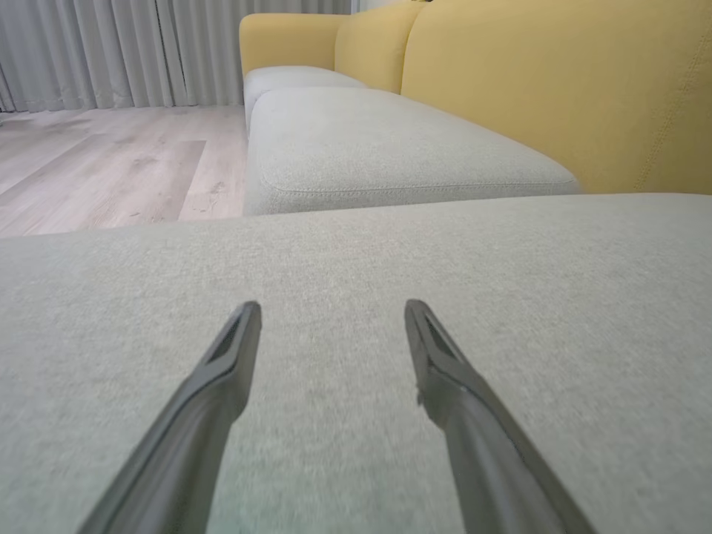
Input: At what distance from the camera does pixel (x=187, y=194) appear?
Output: About 1.356 meters
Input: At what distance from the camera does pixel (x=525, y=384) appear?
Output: About 0.161 meters
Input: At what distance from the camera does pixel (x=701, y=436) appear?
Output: About 0.145 meters
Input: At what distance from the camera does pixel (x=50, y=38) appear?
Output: About 2.648 meters
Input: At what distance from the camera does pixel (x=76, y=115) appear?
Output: About 2.691 meters
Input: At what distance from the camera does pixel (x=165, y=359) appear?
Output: About 0.161 meters
